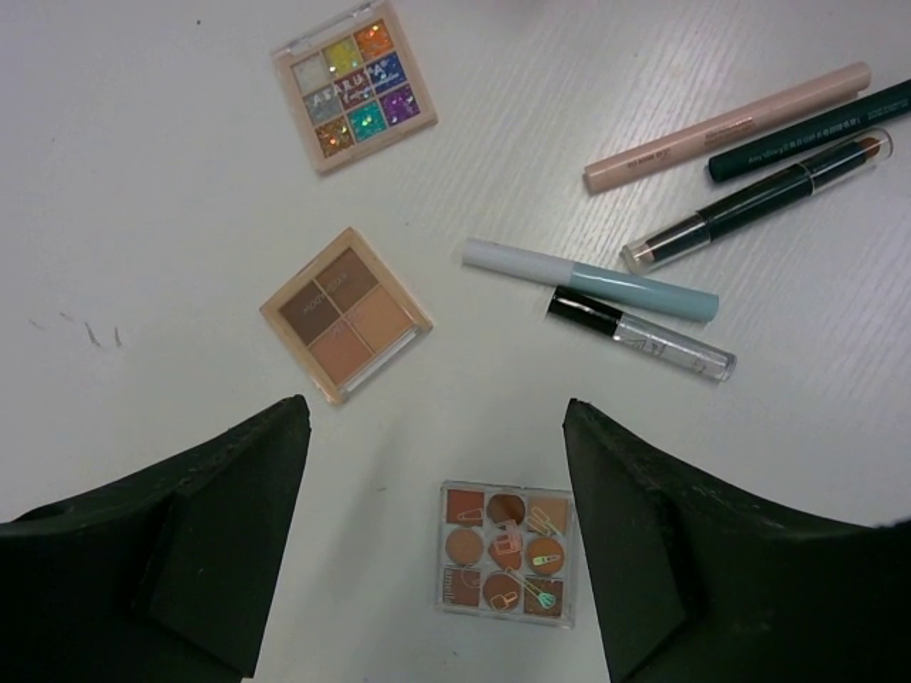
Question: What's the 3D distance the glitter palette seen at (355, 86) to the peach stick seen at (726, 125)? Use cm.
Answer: 18.7 cm

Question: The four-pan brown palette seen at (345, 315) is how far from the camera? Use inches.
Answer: 11.5 in

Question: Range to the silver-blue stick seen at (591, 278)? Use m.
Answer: 0.266 m

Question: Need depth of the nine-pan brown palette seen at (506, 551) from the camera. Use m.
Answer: 0.280 m

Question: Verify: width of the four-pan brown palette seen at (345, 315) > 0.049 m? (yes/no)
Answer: yes

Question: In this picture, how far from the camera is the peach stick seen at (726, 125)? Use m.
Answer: 0.258 m

